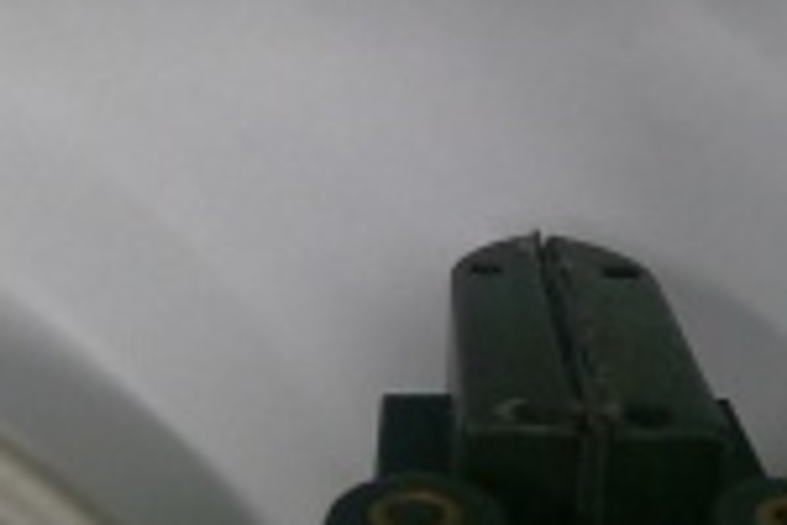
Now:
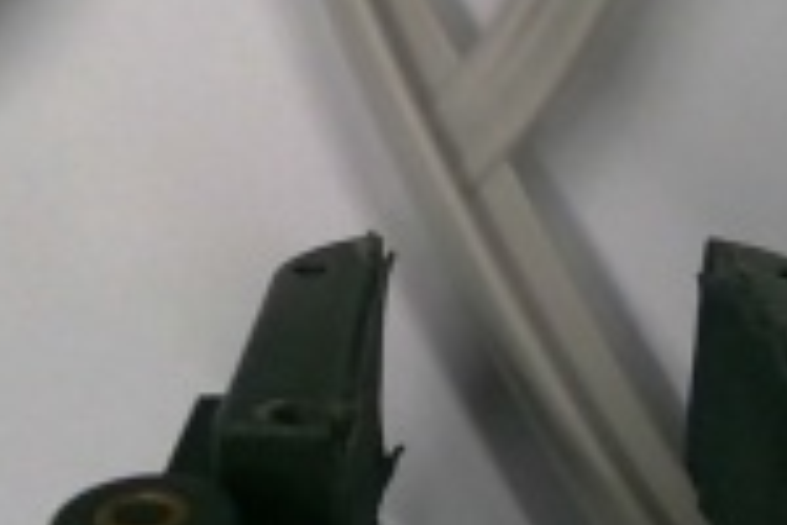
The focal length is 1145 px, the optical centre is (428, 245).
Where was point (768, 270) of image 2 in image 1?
on the gripper
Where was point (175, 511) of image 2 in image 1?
on the gripper
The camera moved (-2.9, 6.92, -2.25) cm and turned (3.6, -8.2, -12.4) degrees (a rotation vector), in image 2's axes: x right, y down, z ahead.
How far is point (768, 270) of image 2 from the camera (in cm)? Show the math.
In image 1: it moves with the camera, so can't triangulate
Estimated depth ≈ 9.1 cm
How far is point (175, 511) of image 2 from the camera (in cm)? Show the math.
In image 1: it moves with the camera, so can't triangulate
Estimated depth ≈ 6.8 cm
